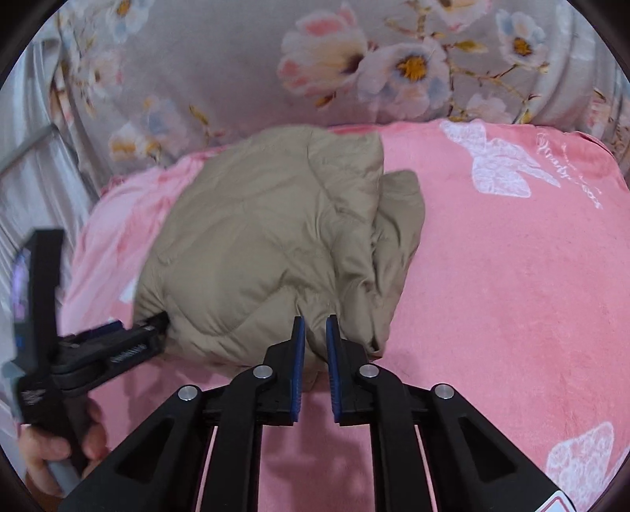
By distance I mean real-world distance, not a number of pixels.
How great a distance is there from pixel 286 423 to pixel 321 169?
19.7 cm

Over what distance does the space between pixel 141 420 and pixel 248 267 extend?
0.23 m

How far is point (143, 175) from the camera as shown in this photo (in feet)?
1.75

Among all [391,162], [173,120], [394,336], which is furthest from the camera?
[173,120]

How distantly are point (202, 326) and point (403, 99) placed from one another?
0.54m

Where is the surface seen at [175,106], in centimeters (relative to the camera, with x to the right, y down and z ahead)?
(-33.4, -37.2, 41.5)

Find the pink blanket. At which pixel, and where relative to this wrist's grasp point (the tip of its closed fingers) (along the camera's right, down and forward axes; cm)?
(492, 275), offset (17.7, -2.4, 7.1)

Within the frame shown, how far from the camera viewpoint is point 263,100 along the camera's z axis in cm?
41.9

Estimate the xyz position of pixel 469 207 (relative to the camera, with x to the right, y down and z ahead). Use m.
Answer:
(0.202, -0.074, 0.272)

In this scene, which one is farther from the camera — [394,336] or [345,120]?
[345,120]

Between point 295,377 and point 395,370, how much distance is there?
0.421ft

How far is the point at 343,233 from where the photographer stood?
0.521 feet

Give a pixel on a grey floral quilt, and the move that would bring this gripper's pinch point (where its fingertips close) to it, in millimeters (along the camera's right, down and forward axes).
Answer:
[243,71], offset (-144, -413, 223)

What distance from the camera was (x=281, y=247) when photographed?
161 millimetres

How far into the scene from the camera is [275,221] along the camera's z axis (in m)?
0.17

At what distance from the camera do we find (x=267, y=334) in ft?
0.46

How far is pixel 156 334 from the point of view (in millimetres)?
146

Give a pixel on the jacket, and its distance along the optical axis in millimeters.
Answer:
(267,244), 163 millimeters

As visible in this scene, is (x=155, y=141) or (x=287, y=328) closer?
(x=287, y=328)

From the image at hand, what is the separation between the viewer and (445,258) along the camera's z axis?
0.759 feet
